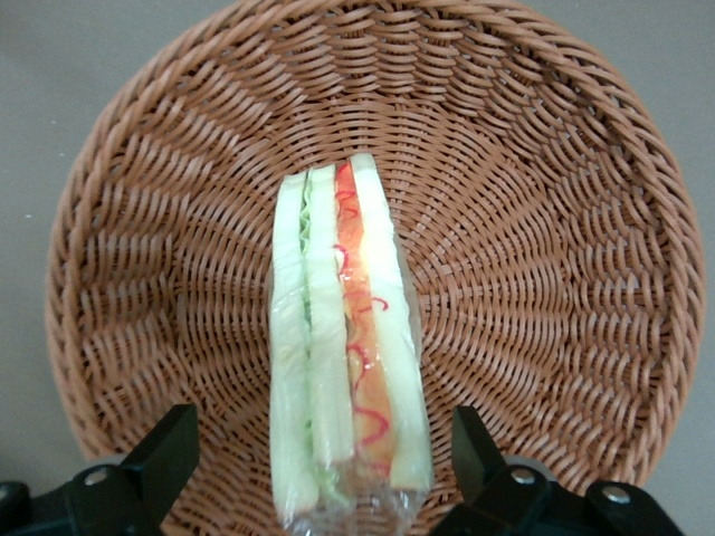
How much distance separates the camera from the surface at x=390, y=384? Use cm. 13.7 cm
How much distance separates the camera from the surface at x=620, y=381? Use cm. 21.1 cm
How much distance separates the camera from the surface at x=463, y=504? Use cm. 8.9 cm
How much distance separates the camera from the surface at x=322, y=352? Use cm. 14.1 cm
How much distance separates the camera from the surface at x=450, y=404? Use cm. 24.3 cm
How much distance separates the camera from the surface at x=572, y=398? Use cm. 22.8 cm
